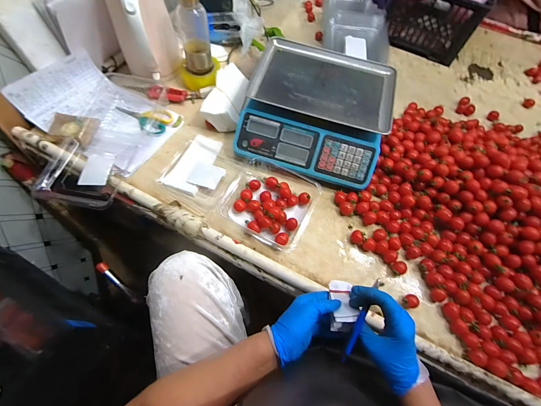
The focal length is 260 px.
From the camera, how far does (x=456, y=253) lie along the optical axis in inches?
21.81

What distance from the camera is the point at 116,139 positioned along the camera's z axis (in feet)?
2.17

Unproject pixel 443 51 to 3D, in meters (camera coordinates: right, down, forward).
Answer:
(0.584, -0.512, 0.883)

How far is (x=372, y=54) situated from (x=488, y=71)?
47.2 cm

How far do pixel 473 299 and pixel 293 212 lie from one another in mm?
395

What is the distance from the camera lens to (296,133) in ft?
1.98

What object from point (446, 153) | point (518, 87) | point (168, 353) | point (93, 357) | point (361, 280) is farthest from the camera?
point (518, 87)

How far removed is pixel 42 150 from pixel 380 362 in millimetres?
806

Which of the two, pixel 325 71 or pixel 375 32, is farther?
pixel 375 32

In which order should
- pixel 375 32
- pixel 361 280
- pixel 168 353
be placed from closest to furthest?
1. pixel 168 353
2. pixel 361 280
3. pixel 375 32

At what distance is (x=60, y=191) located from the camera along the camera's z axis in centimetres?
55.6

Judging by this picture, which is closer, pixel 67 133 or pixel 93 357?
pixel 67 133

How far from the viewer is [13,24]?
1.764 ft

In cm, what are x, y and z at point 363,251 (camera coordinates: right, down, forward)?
(20.5, 10.6, 57.9)

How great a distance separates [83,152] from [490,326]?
943 mm

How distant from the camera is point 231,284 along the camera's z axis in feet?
1.94

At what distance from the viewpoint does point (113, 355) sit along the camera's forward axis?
74.6 cm

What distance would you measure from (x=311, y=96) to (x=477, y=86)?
0.66 m

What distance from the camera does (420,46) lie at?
0.90 meters

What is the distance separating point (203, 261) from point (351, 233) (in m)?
0.32

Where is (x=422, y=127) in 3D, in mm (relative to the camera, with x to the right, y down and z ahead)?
(395, -196, 680)

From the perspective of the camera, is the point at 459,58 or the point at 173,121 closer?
the point at 173,121

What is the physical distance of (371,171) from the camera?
59.9 cm
